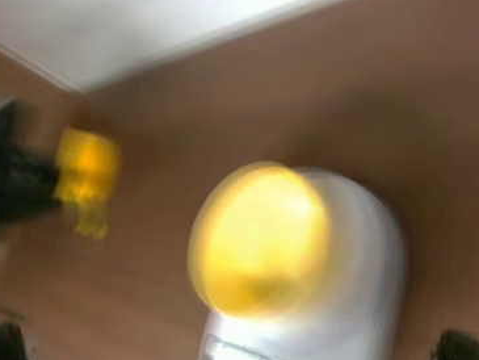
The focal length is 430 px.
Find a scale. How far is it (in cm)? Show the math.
Position in the image: (294, 358)
Opposite edges: (200, 293), (400, 299)
Apparent size = √((400 − 200)² + (299 − 293)²) = 200 px
Real size ≈ 15.0 cm
Distance from the camera = focal length × real size ÷ apparent size = 430 × 15.0 ÷ 200 = 32.2 cm
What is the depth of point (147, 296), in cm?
51.8
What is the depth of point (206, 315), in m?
0.438
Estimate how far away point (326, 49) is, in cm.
48.8
